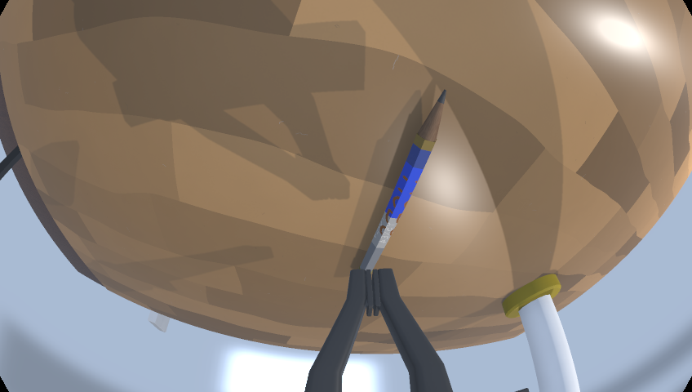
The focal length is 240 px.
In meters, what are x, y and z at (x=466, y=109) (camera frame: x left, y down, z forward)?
(-0.054, -0.039, 0.096)

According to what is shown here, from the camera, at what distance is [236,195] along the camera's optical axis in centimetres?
12.8

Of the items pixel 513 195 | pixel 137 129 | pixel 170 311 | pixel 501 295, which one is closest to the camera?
pixel 137 129

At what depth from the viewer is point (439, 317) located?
0.270 metres

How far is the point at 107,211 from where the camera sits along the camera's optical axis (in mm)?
137

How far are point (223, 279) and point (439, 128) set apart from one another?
21.0 centimetres

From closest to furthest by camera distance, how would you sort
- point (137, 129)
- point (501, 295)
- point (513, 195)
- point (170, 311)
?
point (137, 129) → point (513, 195) → point (501, 295) → point (170, 311)

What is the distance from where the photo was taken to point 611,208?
0.146 meters

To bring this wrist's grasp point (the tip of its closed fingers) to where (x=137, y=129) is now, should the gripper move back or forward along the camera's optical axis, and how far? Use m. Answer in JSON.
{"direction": "back", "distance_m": 0.024}

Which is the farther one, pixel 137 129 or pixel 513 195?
pixel 513 195

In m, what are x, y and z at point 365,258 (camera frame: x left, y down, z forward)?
(-0.013, 0.042, 0.158)

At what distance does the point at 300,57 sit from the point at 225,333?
42.4 centimetres

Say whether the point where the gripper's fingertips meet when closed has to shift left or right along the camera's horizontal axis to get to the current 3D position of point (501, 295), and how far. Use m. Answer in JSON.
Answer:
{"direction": "right", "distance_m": 0.182}

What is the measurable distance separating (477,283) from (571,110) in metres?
0.181

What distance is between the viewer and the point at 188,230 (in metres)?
0.149

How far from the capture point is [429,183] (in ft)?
0.408

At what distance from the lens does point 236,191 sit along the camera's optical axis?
126 mm

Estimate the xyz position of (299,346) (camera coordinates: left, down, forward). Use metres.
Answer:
(0.078, 0.255, 0.352)

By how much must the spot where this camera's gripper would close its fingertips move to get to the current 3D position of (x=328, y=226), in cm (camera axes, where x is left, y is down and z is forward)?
(2.3, -2.3, 2.6)

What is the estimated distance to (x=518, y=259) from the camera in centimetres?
18.6

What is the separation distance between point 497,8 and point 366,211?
0.405 feet

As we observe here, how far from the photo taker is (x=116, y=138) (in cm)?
9.7

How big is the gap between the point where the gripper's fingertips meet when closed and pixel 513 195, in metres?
0.105

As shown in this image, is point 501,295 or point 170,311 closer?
point 501,295

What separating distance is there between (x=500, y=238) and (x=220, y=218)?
20.3cm

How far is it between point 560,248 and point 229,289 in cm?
34.8

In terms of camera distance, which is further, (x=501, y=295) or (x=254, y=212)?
(x=501, y=295)
